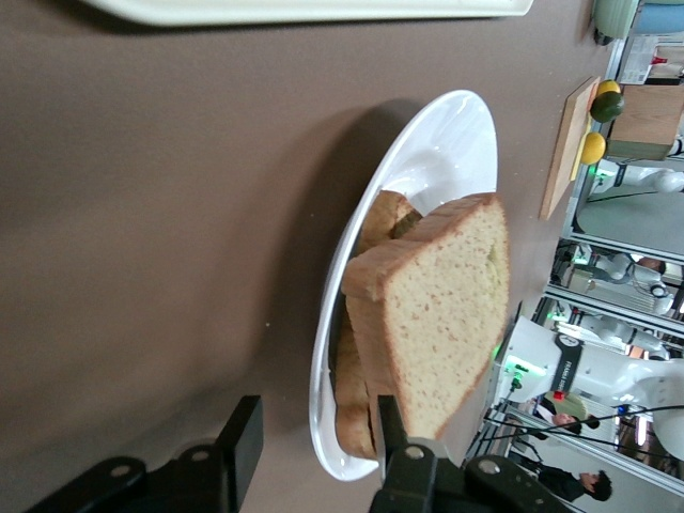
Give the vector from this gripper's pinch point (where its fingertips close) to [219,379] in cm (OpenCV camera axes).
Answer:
(-3.8, -1.6, -0.5)

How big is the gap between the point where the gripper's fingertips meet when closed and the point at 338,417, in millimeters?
41

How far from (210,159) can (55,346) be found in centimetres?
6.7

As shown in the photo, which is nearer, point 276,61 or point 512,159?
point 276,61

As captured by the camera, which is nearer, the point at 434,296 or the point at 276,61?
the point at 276,61

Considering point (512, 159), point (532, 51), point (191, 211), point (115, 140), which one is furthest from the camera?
point (512, 159)

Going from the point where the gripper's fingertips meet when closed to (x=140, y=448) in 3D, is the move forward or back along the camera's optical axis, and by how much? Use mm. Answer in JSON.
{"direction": "back", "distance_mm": 28}

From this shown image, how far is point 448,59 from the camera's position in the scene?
25.9 centimetres

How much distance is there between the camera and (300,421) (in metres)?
0.225

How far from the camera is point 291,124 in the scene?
0.155 m

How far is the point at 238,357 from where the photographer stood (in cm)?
16.6

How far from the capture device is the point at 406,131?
0.160 metres

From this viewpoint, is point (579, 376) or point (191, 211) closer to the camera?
point (191, 211)

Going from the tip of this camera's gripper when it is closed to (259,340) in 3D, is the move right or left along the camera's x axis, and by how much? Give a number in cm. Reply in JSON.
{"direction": "left", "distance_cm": 2.6}

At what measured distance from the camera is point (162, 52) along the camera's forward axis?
107mm

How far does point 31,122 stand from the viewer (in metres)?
0.088

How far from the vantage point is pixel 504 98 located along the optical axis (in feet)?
1.290

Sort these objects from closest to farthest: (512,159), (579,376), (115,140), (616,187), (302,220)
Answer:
(115,140)
(302,220)
(512,159)
(579,376)
(616,187)

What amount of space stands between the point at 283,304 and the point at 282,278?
13 mm

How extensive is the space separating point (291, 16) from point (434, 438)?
19.1cm

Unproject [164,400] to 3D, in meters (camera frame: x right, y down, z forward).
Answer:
(-0.061, 0.047, 0.139)

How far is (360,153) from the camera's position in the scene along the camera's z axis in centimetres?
20.0

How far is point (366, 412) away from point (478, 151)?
0.571 ft

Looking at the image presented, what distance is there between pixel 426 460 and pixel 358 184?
133 millimetres

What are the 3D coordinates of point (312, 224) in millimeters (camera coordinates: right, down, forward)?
(-14, -16, 183)

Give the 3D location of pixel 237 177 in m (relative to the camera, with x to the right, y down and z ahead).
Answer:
(-0.037, -0.028, 0.140)

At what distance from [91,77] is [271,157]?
0.065 meters
